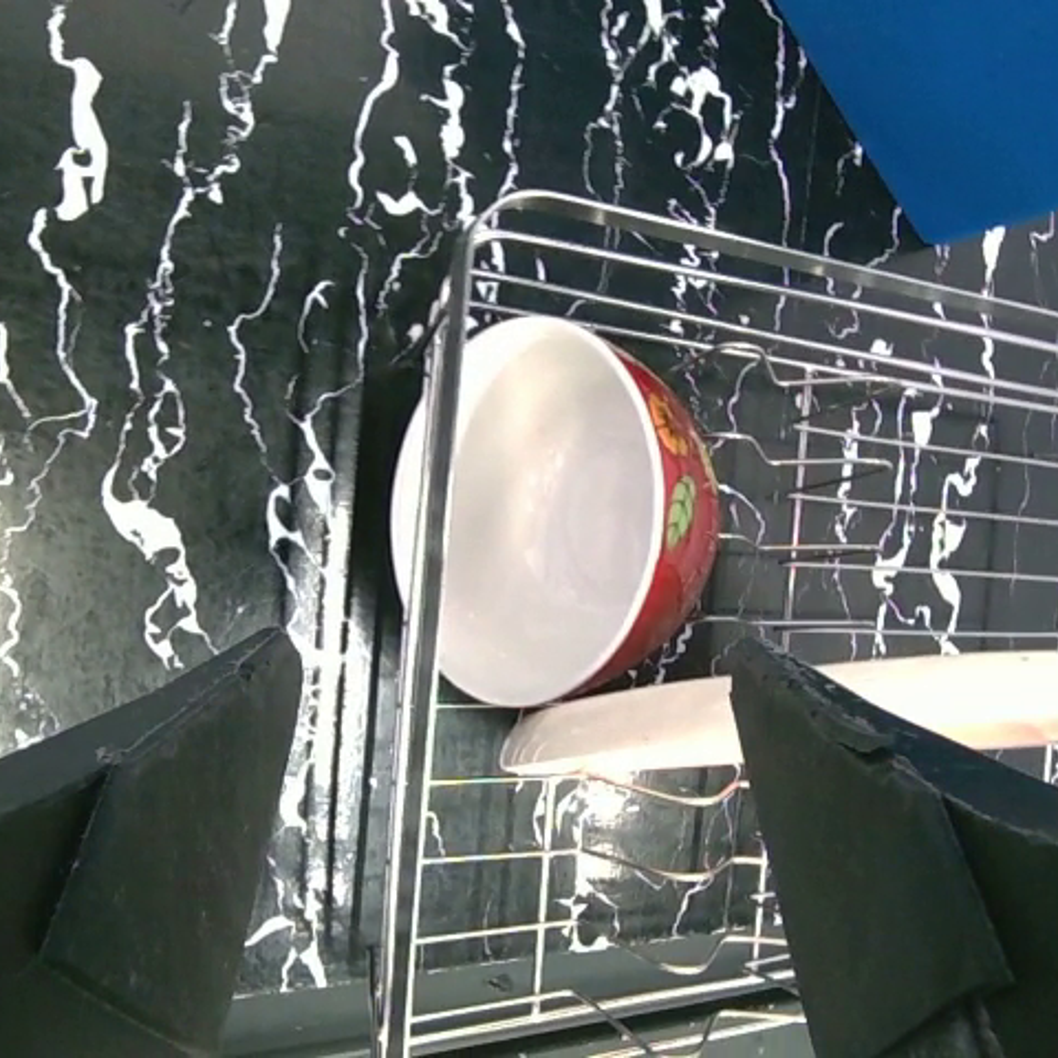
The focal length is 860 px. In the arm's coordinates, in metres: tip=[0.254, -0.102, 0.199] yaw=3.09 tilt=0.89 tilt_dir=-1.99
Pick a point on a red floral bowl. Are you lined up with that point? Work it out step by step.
Red floral bowl: at (671, 519)
Going straight down, the gripper lands at: (318, 563)
Gap right in the image ~ 0.063 m
Gap up in the image ~ 0.020 m
Image right, in the arm's axes = (cos(yaw), sin(yaw)) = (cos(3.09), sin(3.09)) = (-0.999, 0.052)
Image up, in the arm's axes = (-sin(yaw), cos(yaw)) = (-0.052, -0.999)
Move = gap right * image right + gap up * image up = 0.063 * (-0.999, 0.052) + 0.020 * (-0.052, -0.999) = (-0.064, -0.017) m
Target = tip + move = (0.254, -0.102) + (-0.064, -0.017) = (0.190, -0.119) m
Distance to move = sqrt((-0.064)**2 + (-0.017)**2) = 0.066 m
Lined up (within 0.02 m)? 0.066 >= 0.02, so no
